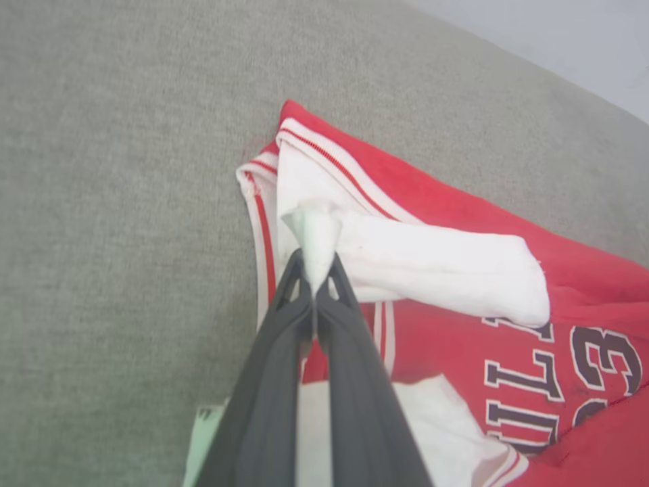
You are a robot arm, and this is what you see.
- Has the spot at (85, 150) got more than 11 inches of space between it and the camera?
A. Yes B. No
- B
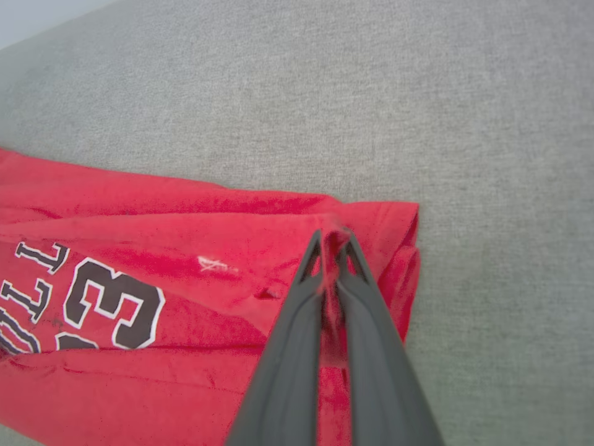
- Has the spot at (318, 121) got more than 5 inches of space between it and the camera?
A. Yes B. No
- A
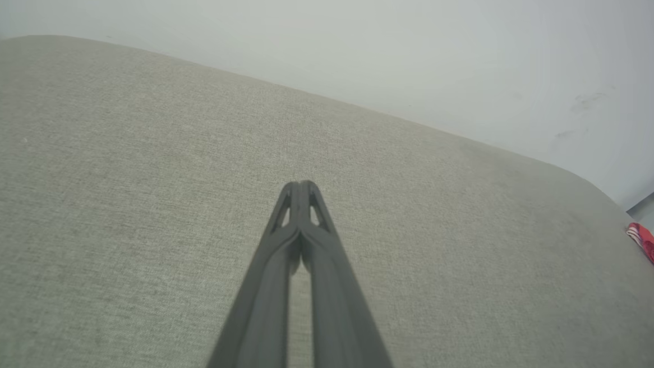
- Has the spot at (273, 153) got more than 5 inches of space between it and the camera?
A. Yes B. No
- A
